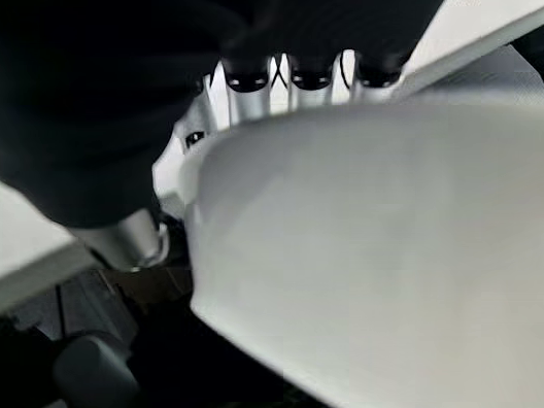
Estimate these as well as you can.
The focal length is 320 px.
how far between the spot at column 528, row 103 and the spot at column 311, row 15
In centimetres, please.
4.8
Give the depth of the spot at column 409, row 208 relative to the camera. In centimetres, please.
8.1
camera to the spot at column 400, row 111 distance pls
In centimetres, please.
7.9
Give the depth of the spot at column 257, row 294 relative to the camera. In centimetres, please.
10.3
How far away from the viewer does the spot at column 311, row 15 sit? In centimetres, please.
6.5
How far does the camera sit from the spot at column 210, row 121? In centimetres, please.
12.7
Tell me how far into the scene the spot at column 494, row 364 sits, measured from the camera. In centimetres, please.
7.5
